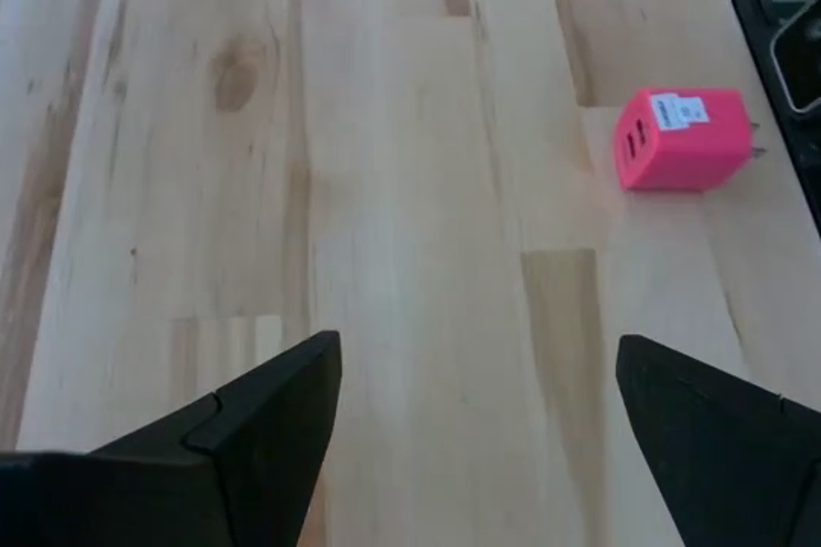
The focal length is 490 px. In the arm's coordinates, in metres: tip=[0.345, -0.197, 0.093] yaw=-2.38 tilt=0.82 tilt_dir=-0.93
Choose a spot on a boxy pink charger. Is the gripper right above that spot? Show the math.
Boxy pink charger: at (681, 137)
Going straight down, the gripper lands at: (439, 425)
Error right in the image ≈ 0.088 m
Error up in the image ≈ 0.098 m
Image right, in the arm's axes = (cos(yaw), sin(yaw)) = (cos(-2.38), sin(-2.38)) = (-0.724, -0.690)
Image up, in the arm's axes = (-sin(yaw), cos(yaw)) = (0.690, -0.724)
Move = error right * image right + error up * image up = 0.088 * (-0.724, -0.690) + 0.098 * (0.690, -0.724) = (0.004, -0.132) m
New position = tip + move = (0.345, -0.197) + (0.004, -0.132) = (0.349, -0.329) m
Length of the move = sqrt(0.004^2 + (-0.132)^2) = 0.132 m
Lined up (within 0.02 m)? 0.132 >= 0.02, so no
